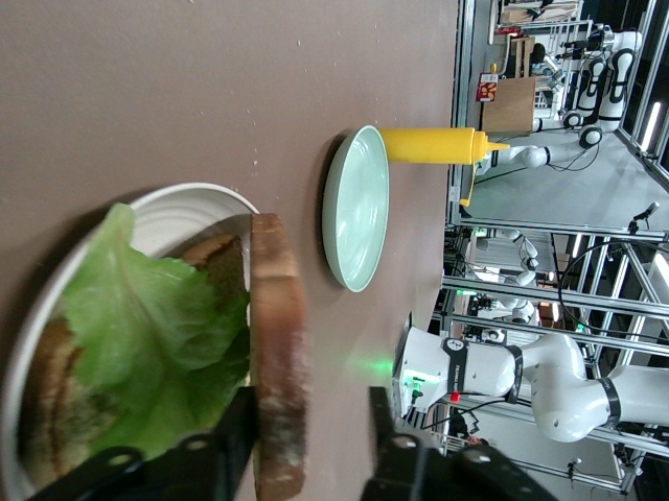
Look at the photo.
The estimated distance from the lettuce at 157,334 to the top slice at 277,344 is 7cm.
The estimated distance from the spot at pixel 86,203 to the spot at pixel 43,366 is 8cm.
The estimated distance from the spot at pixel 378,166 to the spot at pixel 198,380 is 42cm.
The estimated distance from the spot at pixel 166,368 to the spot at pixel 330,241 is 27cm.
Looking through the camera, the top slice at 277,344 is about 14cm away.
